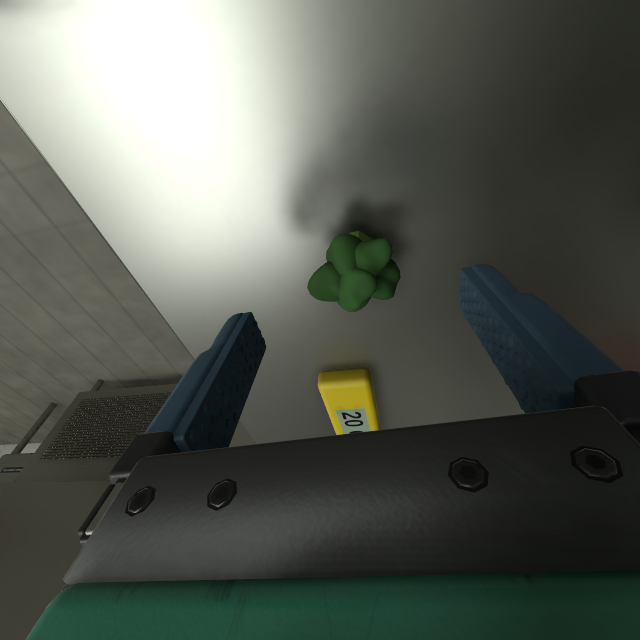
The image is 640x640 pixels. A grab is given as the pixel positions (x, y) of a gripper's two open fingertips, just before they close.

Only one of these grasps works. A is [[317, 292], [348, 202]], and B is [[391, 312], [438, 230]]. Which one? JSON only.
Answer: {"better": "A", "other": "slips"}

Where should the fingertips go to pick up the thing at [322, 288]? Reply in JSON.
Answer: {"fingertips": [[288, 260], [421, 252]]}

